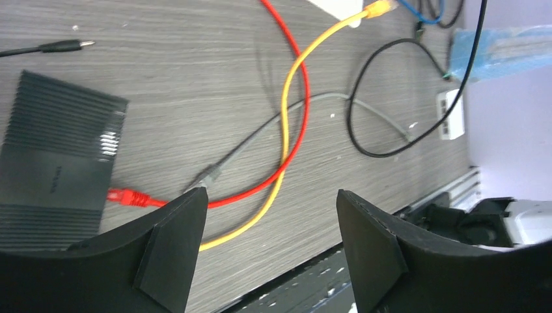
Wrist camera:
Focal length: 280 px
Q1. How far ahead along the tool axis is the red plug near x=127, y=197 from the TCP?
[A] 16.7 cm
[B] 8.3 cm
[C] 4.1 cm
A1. [C]

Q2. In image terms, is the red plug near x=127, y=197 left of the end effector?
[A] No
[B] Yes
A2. [B]

